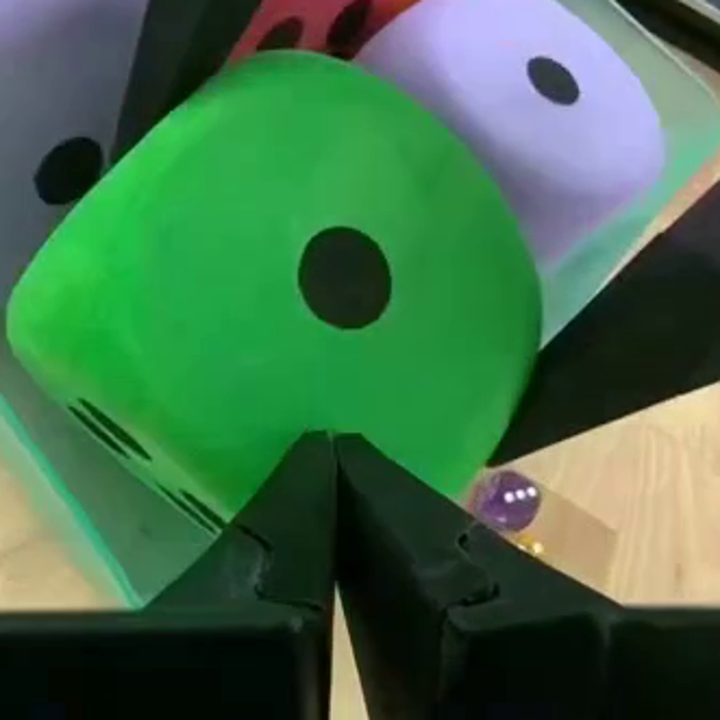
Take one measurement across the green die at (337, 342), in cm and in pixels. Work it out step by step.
Real size ≈ 7.7 cm
Endpoints: (130, 154), (476, 469)
Size in the image = √((476 − 130)² + (469 − 154)²) = 468 px
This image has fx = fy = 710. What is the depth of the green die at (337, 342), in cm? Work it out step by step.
Distance = focal length × real size / size in the image = 710 × 7.7 / 468 = 11.7 cm
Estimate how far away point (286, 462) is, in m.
0.095
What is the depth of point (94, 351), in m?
0.105
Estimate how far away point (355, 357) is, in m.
0.113
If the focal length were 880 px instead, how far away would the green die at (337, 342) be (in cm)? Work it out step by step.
Distance = focal length × real size / size in the image = 880 × 7.7 / 468 = 14.5 cm
